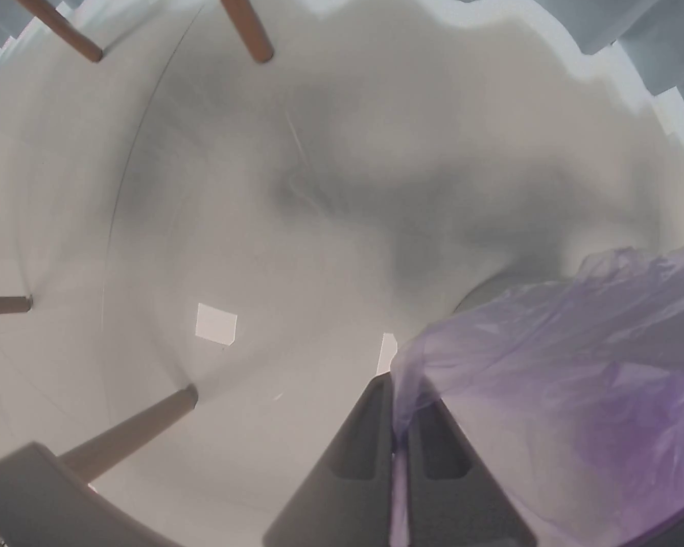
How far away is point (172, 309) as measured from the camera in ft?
0.94

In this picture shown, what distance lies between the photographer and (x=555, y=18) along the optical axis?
196mm

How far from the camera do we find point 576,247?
248mm

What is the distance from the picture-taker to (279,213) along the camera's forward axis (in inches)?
10.69

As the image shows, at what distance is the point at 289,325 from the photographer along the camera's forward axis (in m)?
0.28

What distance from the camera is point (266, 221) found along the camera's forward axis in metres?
0.27

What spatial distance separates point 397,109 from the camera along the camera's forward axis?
0.834ft

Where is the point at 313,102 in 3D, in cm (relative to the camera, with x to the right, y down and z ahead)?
(-3.8, -18.6, 26.0)

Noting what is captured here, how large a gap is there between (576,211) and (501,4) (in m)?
0.34

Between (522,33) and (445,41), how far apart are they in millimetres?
138

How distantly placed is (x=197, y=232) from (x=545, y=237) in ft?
1.30

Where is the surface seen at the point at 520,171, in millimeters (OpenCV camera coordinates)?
(206, -116, 248)

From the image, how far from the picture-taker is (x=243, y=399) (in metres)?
0.29

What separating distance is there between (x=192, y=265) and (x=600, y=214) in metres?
0.51

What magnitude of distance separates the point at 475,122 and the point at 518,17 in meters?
0.23

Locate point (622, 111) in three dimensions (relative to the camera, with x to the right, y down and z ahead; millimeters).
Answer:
(438, -249, 220)

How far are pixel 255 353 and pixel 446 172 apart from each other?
28.4 cm

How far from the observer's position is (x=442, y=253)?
0.862 feet
